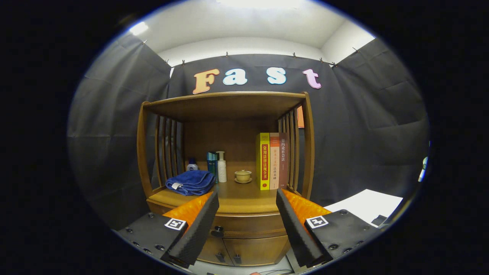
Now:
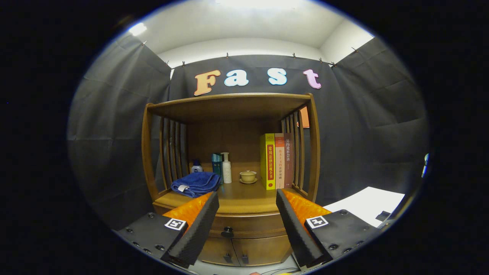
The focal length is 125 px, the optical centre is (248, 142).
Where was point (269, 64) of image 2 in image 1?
[269, 64]
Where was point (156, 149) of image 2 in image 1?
[153, 147]
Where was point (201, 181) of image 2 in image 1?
[194, 180]
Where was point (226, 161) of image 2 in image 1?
[221, 160]
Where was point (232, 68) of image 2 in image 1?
[231, 67]
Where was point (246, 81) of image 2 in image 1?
[245, 80]
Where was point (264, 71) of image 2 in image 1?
[263, 71]
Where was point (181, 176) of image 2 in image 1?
[176, 174]
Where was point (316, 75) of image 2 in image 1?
[316, 75]
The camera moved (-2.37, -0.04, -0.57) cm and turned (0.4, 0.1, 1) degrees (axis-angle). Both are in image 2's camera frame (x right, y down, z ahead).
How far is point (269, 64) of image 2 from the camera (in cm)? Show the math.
Same point in image 1: (269, 64)
Lens distortion: too large to triangulate
Depth by eye: about 99.5 cm
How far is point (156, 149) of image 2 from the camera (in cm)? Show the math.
Same point in image 1: (153, 147)
Lens distortion: too large to triangulate
Depth by eye: about 85.0 cm
